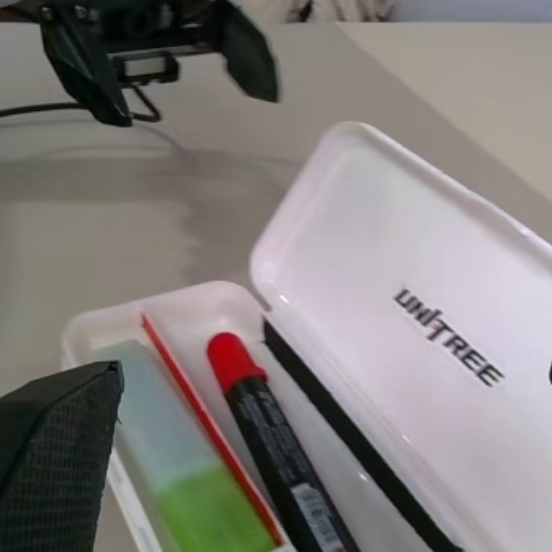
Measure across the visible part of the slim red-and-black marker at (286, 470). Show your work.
Physical size ≈ 1.7 cm
Edges: (265, 482), (308, 459)
Size in the image = √((308 - 265)² + (482 - 459)²) = 49 px
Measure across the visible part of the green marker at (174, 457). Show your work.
Physical size ≈ 2.6 cm
Edges: (143, 475), (207, 440)
Size in the image = √((207 - 143)² + (475 - 440)²) = 73 px
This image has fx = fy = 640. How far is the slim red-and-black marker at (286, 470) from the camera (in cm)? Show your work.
Distance = focal length · physical size / size in the image = 640 · 1.7 / 49 = 22.2 cm
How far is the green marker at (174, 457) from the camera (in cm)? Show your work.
Distance = focal length · physical size / size in the image = 640 · 2.6 / 73 = 22.8 cm
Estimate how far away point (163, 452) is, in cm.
23.2
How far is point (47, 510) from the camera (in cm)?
7.2
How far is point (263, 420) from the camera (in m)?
0.244
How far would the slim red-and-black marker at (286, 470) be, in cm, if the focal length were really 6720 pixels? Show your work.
Distance = focal length · physical size / size in the image = 6720 · 1.7 / 49 = 233.1 cm
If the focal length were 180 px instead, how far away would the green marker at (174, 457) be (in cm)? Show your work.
Distance = focal length · physical size / size in the image = 180 · 2.6 / 73 = 6.4 cm
